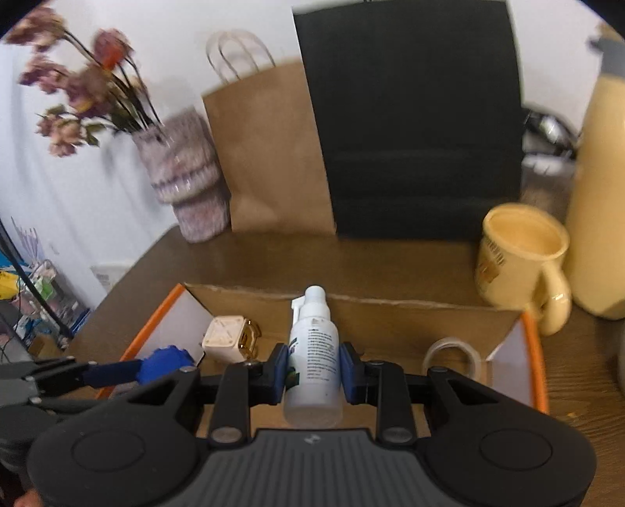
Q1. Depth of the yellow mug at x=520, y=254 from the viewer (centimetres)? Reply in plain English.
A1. The yellow mug at x=520, y=254 lies at roughly 21.0 cm from the camera.

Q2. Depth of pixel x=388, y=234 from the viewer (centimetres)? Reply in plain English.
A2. Pixel x=388, y=234 lies at roughly 38.5 cm from the camera.

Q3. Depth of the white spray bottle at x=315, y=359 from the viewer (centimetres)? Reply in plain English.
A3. The white spray bottle at x=315, y=359 lies at roughly 12.4 cm from the camera.

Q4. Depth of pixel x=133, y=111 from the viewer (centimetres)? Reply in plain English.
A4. Pixel x=133, y=111 lies at roughly 35.8 cm from the camera.

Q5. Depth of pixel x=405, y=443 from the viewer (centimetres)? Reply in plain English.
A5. Pixel x=405, y=443 lies at roughly 5.3 cm from the camera.

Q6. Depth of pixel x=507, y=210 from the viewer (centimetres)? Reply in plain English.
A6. Pixel x=507, y=210 lies at roughly 25.7 cm from the camera.

